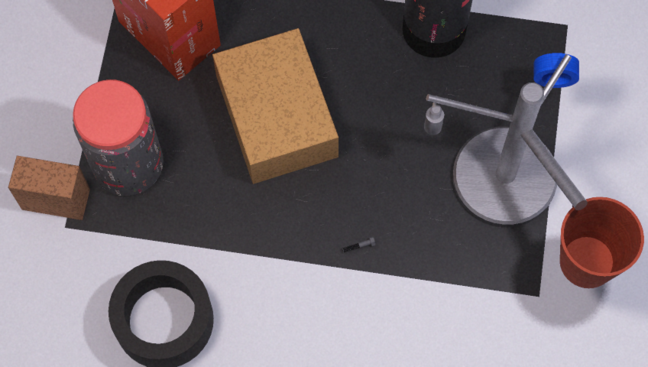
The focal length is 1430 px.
measured distance the plug seen at column 434, row 120 to the jar seen at column 118, row 137: 0.3 metres
range to the box seen at column 276, row 105: 1.6 metres
depth reading for point column 289, row 166: 1.6 metres
point column 245, row 89 camera distance: 1.6 metres
